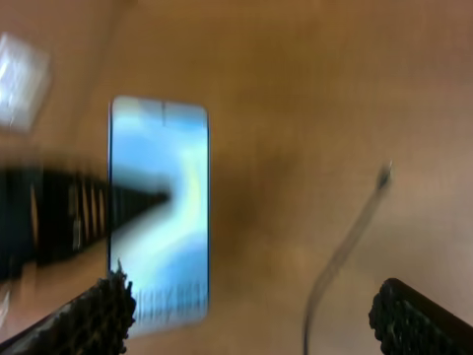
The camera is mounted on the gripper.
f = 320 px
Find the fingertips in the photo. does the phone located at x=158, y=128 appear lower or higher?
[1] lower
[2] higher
[2]
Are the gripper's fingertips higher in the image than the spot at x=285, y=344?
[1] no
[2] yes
[2]
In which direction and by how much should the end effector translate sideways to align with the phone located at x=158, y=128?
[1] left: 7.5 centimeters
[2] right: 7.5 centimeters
[1]
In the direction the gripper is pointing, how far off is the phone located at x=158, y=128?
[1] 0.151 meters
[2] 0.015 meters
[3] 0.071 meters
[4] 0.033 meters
[1]
